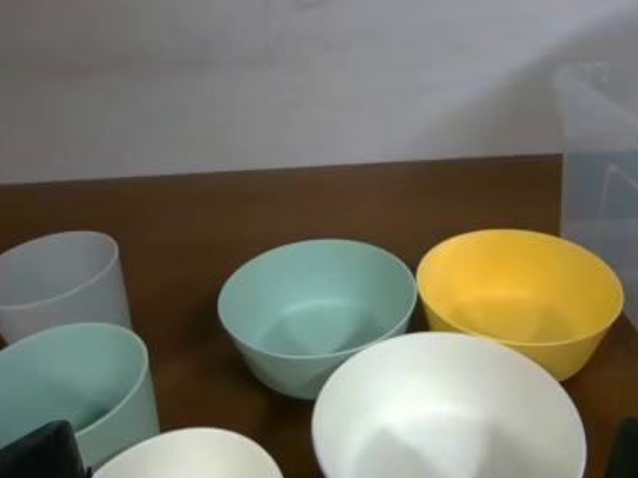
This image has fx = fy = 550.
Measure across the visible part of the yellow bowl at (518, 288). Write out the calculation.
Physical span ≈ 11.7 cm
Opposite edges: (425, 255), (607, 327)
Span in pixels = √((607 − 425)² + (327 − 255)²) = 196 px
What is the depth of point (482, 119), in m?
0.592
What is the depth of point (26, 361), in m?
0.257
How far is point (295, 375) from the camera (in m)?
0.296
